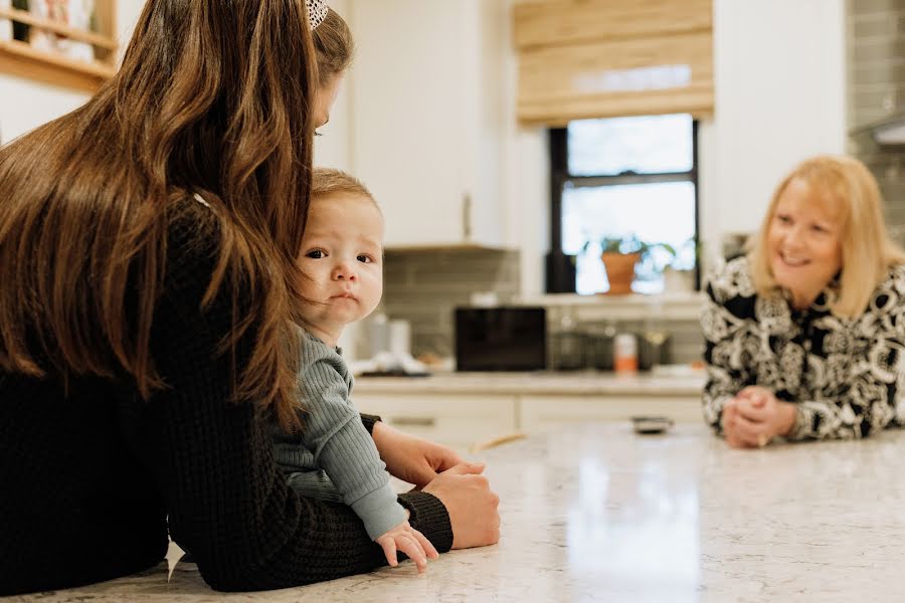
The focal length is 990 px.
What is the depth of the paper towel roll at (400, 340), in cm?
439.1
